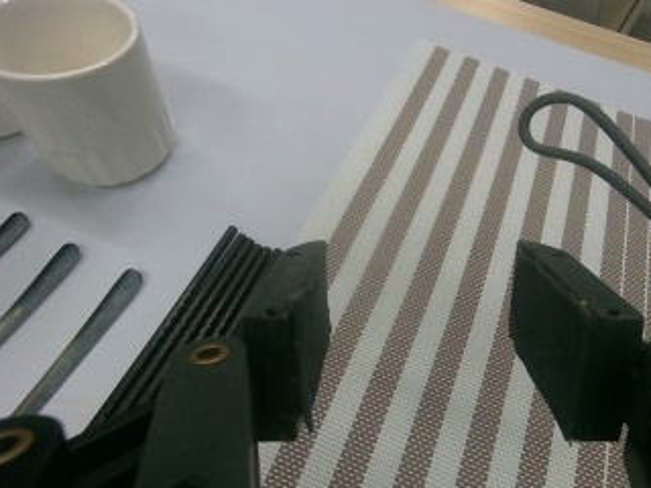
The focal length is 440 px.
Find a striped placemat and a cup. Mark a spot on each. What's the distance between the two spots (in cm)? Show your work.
Striped placemat: pixel (432, 415), depth ≈ 18.2 cm
Cup: pixel (55, 51), depth ≈ 20.5 cm
Difference across the image ≈ 23.6 cm
Depth difference = 20.5 − 18.2 = 2.3 cm
Distance = √(difference across the image² + depth difference²) = √(23.6² + 2.3²) = 23.7 cm
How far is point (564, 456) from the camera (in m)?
0.179
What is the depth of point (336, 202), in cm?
23.4
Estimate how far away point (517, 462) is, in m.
0.176
